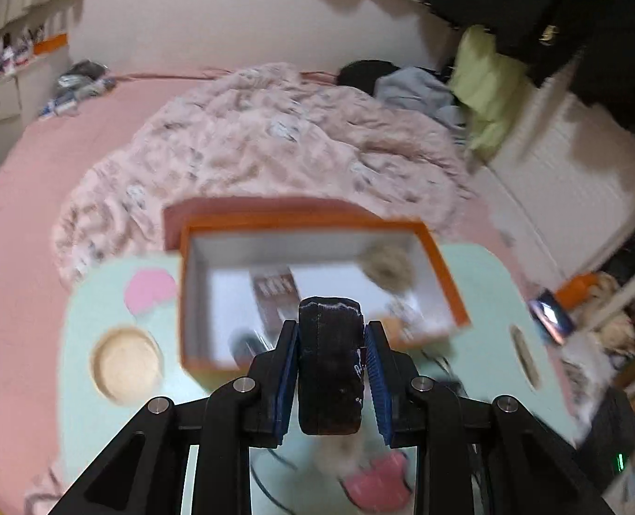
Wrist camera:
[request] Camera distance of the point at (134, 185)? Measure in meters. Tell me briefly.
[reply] The distance between the lens and the point at (134, 185) is 0.517 meters.
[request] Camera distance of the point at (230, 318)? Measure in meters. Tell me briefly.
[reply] The distance between the lens and the point at (230, 318) is 0.266 meters.
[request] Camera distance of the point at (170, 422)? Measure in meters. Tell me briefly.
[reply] The distance between the lens and the point at (170, 422) is 0.060 meters.
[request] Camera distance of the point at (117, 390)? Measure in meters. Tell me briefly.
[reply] The distance between the lens and the point at (117, 390) is 0.195 meters.
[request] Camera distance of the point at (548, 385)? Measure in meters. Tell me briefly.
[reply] The distance between the lens and the point at (548, 385) is 0.279 meters.
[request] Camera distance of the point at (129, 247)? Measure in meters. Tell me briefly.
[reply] The distance between the lens and the point at (129, 247) is 0.413 meters.
